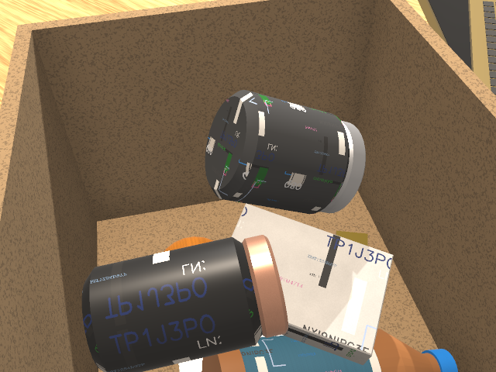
Query: Along the viewing direction, how far away is the box seen at [324, 283]? In mm, please. A rough figure will do.
Result: 359 mm
Query: Along the viewing direction, how far away is the jar seen at [183, 304]? In mm, please. A rough figure will do.
Result: 283 mm
Query: Along the viewing direction, how far away is pixel [394, 340]? In mm, please. A rough figure will do.
Result: 375 mm
Query: Along the viewing direction, how far away is pixel [376, 146]? In mm, please. A rough figure will do.
Result: 506 mm
Query: Along the viewing direction, how far away is pixel [340, 140]? In mm, please. A rough figure will do.
Result: 378 mm
Query: Along the viewing direction, how far away is pixel [461, 355]? In mm, please. A rough figure will do.
Result: 407 mm
Query: Depth reading at pixel [295, 205]? In mm, please. A rough figure will do.
Result: 386 mm
Query: Compute the depth of pixel [55, 308] in camera coordinates. In mm, please. A rough figure will do.
Result: 343 mm
